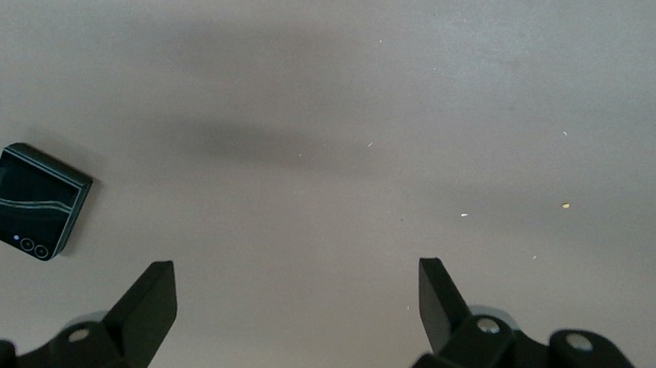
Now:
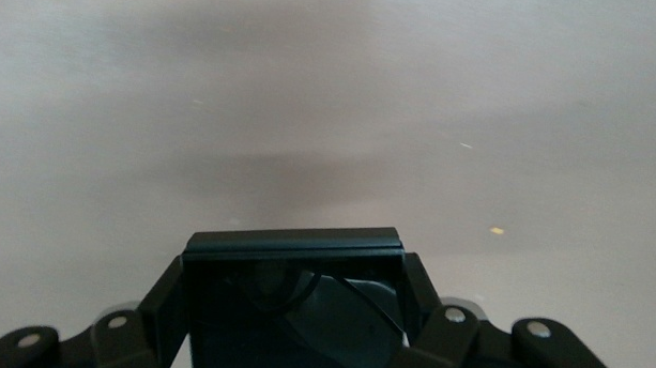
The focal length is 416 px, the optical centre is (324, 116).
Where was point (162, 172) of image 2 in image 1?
[335, 92]
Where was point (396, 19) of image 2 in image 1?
[556, 29]
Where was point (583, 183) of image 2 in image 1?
[646, 190]
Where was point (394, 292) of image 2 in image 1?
moved
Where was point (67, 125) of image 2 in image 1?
[275, 32]
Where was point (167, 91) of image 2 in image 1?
[367, 29]
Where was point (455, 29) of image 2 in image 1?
[594, 48]
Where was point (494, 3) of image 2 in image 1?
[627, 39]
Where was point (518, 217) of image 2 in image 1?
[591, 203]
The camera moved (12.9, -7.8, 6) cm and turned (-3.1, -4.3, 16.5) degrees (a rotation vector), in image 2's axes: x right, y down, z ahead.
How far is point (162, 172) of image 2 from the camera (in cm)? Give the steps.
Match in image 1: (335, 92)
Lens distortion: small
Without the rotation = (335, 92) rotated by (3.1, 4.3, -16.5) degrees = (355, 63)
Disparity in x = 355 − 162 = 193 px
Pixels from centre = 355 − 324 = 31 px
Depth = (focal length × move right − pixels from centre × move ahead) / disparity = (416 × 12.9 − 31 × 6) / 193 = (5366.4 − 186) / 193 = 5180.4 / 193 = 26.8 cm
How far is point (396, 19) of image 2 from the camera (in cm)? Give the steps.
Match in image 1: (556, 29)
Lens distortion: small
Without the rotation = (556, 29) rotated by (3.1, 4.3, -16.5) degrees = (562, -70)
Disparity in x = 562 − 396 = 166 px
Pixels from centre = 562 − 324 = 238 px
Depth = (focal length × move right − pixels from centre × move ahead) / disparity = (416 × 12.9 − 238 × 6) / 166 = (5366.4 − 1428) / 166 = 3938.4 / 166 = 23.7 cm
